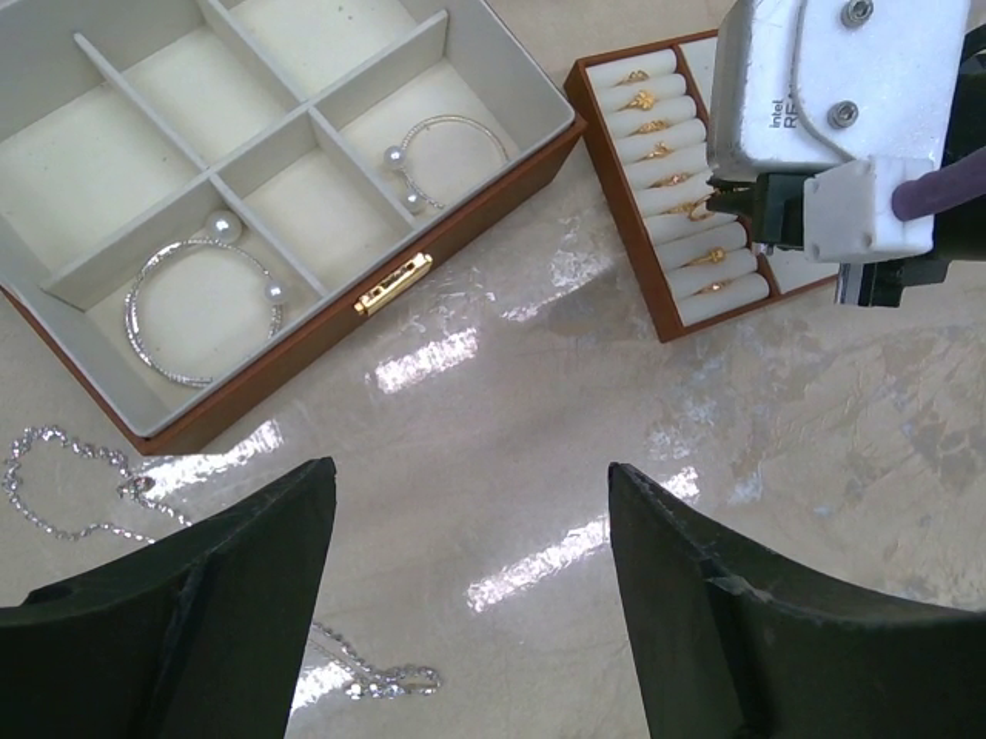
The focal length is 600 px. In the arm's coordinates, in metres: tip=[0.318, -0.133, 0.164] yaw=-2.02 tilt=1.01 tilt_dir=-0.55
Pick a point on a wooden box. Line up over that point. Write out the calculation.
Wooden box: pixel (462, 200)
Where the gripper would land: (433, 470)
Offset right in the picture ≈ 0.007 m
Offset up in the picture ≈ 0.111 m
Picture right, in the arm's axes = (cos(yaw), sin(yaw)) = (cos(-2.02), sin(-2.02)) = (-0.434, -0.901)
Picture up, in the arm's axes = (-sin(yaw), cos(yaw)) = (0.901, -0.434)
Move = offset right × picture right + offset up × picture up = 0.007 × (-0.434, -0.901) + 0.111 × (0.901, -0.434) = (0.097, -0.054) m
Target = tip + move = (0.318, -0.133) + (0.097, -0.054) = (0.415, -0.187) m
Length of the move = √(0.097² + (-0.054)²) = 0.111 m
Lined up already (within 0.02 m)? 0.111 ≥ 0.02, so no
